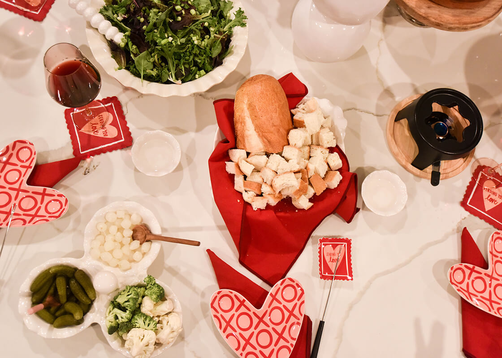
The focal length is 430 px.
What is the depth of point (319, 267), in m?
0.859
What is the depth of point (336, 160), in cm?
80.4
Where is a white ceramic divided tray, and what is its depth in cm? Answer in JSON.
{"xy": [92, 272], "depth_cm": 78.0}
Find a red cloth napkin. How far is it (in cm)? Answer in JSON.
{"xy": [278, 221], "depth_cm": 79.8}
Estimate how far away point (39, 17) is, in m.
0.923
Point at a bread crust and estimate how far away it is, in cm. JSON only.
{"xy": [261, 116], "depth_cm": 78.9}
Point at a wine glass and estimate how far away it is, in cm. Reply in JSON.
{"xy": [75, 86], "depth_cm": 75.1}
